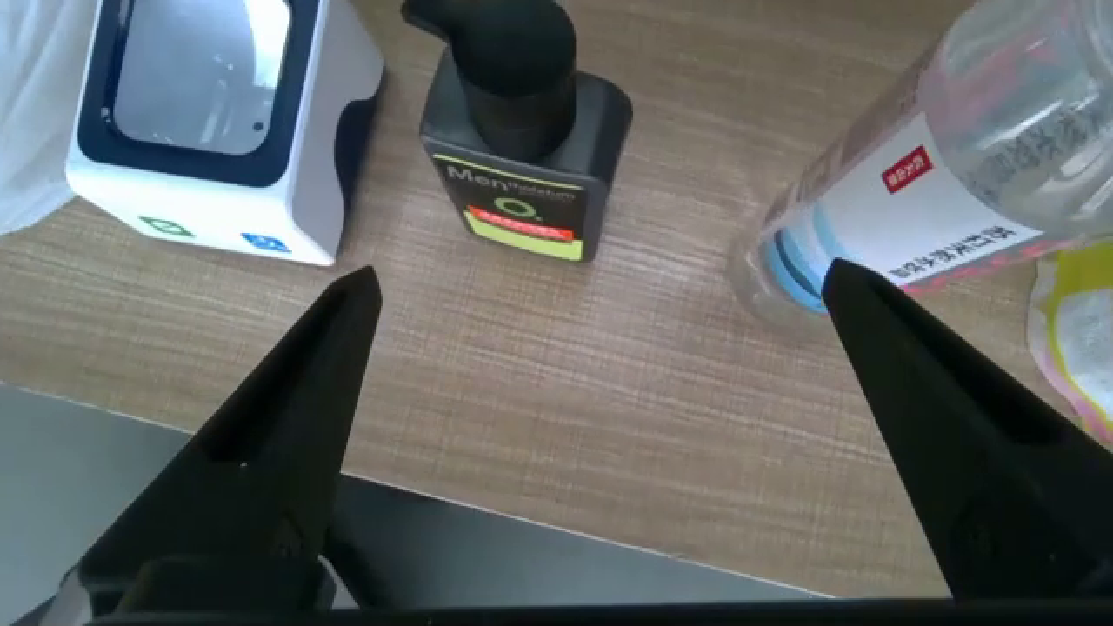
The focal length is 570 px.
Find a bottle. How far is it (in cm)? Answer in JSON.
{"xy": [527, 119], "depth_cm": 15.3}
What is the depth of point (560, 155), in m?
0.17
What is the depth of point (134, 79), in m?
0.22
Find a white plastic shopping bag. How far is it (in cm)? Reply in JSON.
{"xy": [32, 42], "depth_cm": 24.0}
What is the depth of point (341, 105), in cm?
24.6
